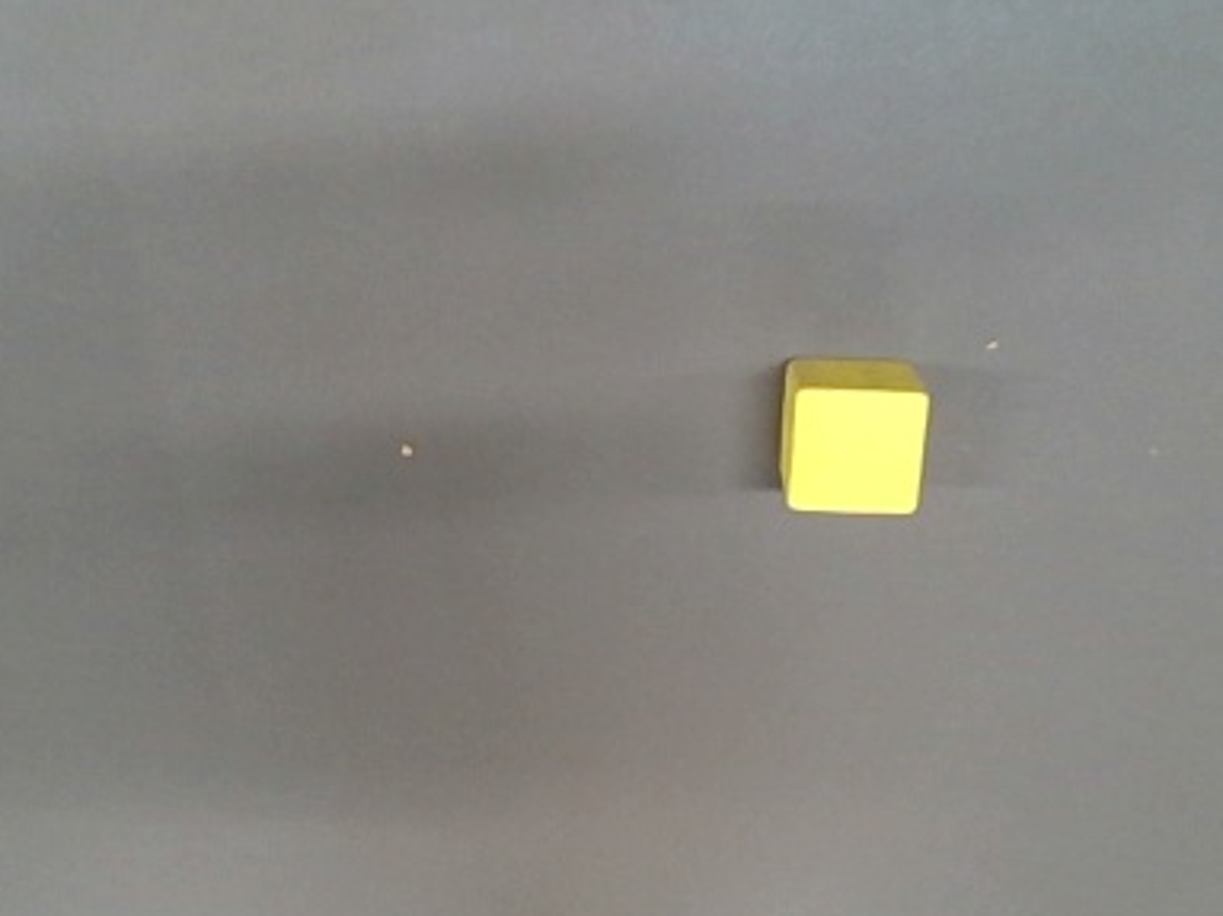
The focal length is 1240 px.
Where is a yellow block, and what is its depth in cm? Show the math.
Position in the image: (854, 413)
Opposite edges: (855, 362), (855, 512)
Size in pixels = 512 - 362 = 150 px
Physical size ≈ 6.0 cm
Depth = focal length · physical size / size in pixels = 1240 · 6.0 / 150 = 49.6 cm
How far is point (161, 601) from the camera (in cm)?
58.4
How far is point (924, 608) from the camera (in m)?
0.539
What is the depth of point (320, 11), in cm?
47.1
